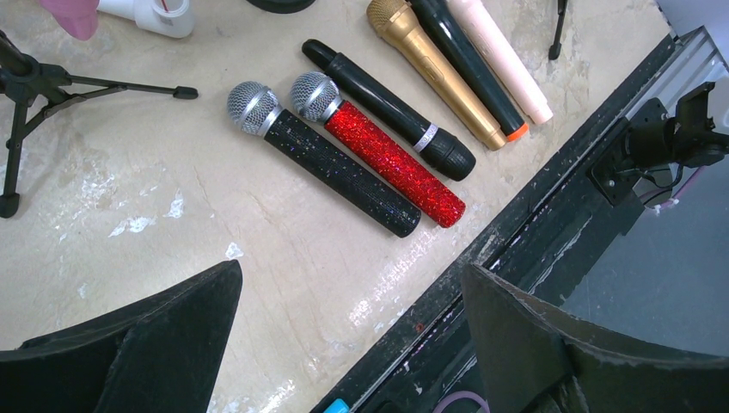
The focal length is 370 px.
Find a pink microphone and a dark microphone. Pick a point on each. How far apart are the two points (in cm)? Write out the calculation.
Pink microphone: pixel (484, 42), depth ≈ 46.4 cm
Dark microphone: pixel (438, 146), depth ≈ 42.2 cm
Difference in the image plane ≈ 15.3 cm
Depth difference = 46.4 - 42.2 = 4.2 cm
Total distance = sqrt(difference in the image plane^2 + depth difference^2) = sqrt(15.3^2 + 4.2^2) = 15.9 cm
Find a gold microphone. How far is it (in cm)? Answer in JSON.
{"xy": [390, 16], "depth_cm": 41.4}
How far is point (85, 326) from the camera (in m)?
0.082
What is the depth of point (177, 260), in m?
0.361
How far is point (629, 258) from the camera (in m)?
0.540
